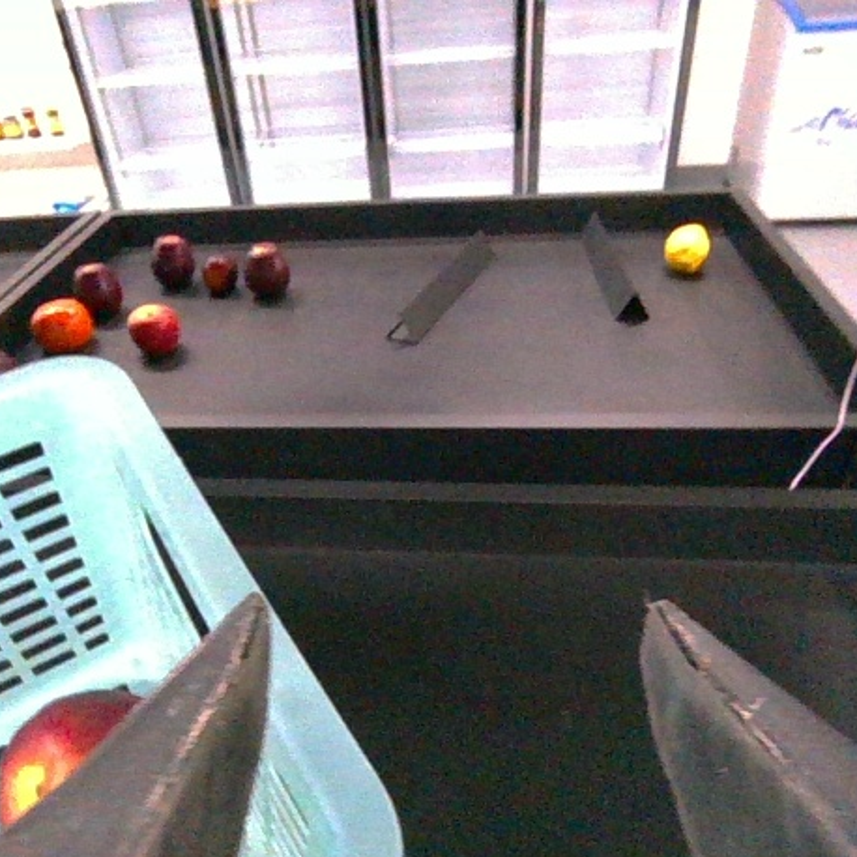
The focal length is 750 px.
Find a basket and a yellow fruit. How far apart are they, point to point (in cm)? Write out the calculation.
Basket: pixel (4, 401), depth ~ 32.7 cm
Yellow fruit: pixel (689, 249), depth ~ 114.4 cm
Difference in the image plane ~ 69.3 cm
Depth difference = 114.4 - 32.7 = 81.7 cm
Distance = sqrt(difference in the image plane**2 + depth difference**2) = sqrt(69.3**2 + 81.7**2) = 107.1 cm
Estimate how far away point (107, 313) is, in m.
1.16
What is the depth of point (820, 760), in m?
0.07
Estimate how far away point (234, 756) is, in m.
0.08
